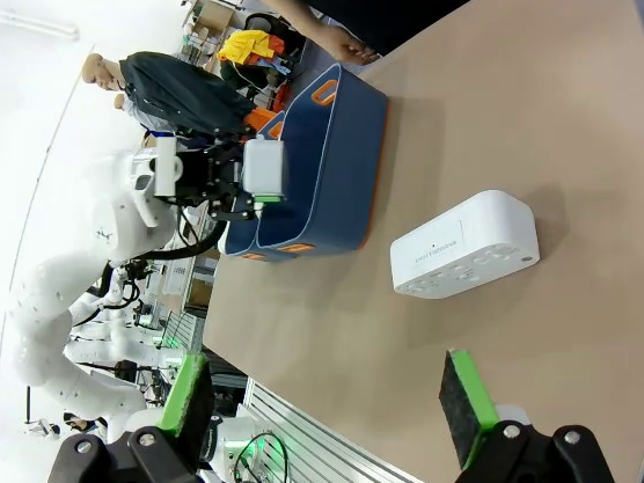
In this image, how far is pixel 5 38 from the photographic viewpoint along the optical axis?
4.008 meters

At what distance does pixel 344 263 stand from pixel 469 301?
257 millimetres

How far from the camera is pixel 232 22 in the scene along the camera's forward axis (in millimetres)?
4688

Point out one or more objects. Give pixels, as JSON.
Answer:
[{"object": "wrists", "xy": [322, 34]}]

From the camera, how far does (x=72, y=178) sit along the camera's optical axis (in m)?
4.676

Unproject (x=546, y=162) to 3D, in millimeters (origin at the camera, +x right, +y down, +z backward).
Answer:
(209, -74, -350)

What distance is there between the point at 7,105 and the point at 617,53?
5.991m

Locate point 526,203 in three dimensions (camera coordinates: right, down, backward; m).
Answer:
(0.192, -0.036, -0.362)

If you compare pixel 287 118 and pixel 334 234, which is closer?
pixel 334 234

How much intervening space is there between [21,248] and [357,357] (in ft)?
17.686

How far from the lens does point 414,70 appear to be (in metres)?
0.591

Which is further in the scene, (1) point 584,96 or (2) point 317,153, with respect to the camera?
(2) point 317,153

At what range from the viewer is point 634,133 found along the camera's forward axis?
270mm

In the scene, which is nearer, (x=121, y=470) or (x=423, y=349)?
(x=121, y=470)

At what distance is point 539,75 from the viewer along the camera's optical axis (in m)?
0.375

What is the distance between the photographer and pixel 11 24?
158.77 inches

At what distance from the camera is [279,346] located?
0.747 m

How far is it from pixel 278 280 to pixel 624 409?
2.220ft
